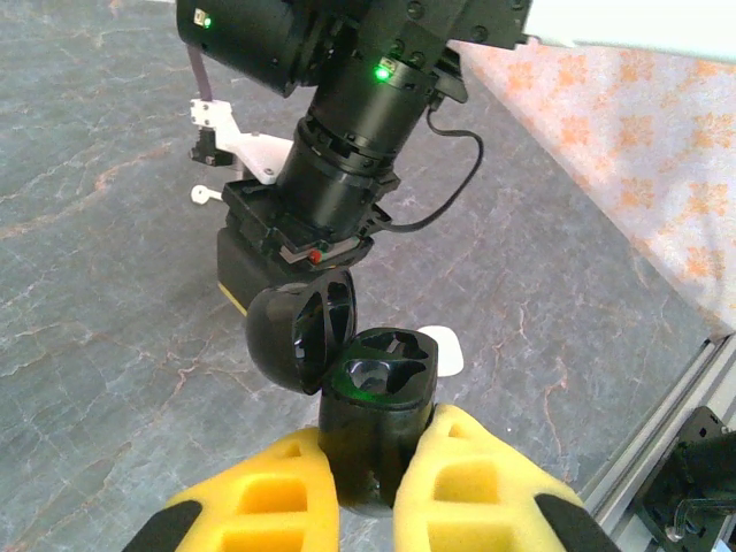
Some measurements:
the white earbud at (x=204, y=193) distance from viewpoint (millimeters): 404
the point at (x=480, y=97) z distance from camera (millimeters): 757
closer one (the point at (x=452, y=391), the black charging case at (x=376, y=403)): black charging case at (x=376, y=403)
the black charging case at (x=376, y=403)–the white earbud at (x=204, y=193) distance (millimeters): 371
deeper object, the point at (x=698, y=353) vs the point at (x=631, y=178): point at (x=631, y=178)
